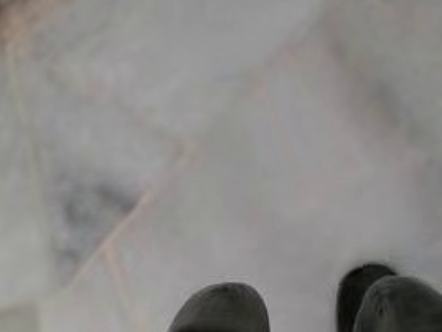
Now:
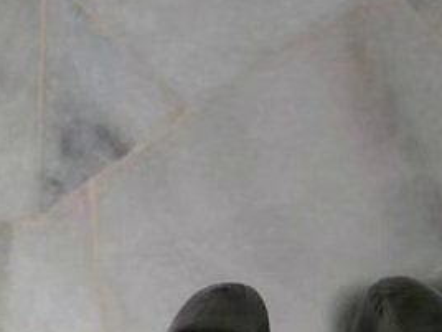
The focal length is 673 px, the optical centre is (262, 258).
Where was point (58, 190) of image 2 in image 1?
[75, 260]
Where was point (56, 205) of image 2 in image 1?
[77, 275]
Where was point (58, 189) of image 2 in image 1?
[74, 258]
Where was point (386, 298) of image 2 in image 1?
on the gripper
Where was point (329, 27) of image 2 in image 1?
[305, 36]
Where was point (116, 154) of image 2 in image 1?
[124, 209]
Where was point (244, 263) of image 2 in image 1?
[280, 286]
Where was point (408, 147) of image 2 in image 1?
[412, 135]
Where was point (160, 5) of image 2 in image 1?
[133, 53]
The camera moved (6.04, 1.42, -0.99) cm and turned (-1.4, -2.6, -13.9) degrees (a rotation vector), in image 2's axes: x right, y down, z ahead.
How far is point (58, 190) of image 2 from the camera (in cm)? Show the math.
Same point in image 1: (75, 260)
Lens distortion: small
Corrected for the turn = (75, 260) rotated by (1.4, 2.6, 13.9) degrees = (114, 203)
Disparity in x = 114 - 58 = 56 px
Pixels from centre = 114 - 262 = -148 px
Depth = (focal length × move right - pixels from centre × move ahead) / disparity = (673 × 6.04 - (-148) × (-0.99)) / 56 = (4064.92 - 146.52) / 56 = 3918.4 / 56 = 70.0 cm
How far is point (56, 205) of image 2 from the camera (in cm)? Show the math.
Same point in image 1: (77, 275)
Lens distortion: small
Corrected for the turn = (77, 275) rotated by (1.4, 2.6, 13.9) degrees = (112, 218)
Disparity in x = 112 - 56 = 56 px
Pixels from centre = 112 - 262 = -150 px
Depth = (focal length × move right - pixels from centre × move ahead) / disparity = (673 × 6.04 - (-150) × (-0.99)) / 56 = (4064.92 - 148.5) / 56 = 3916.42 / 56 = 69.9 cm
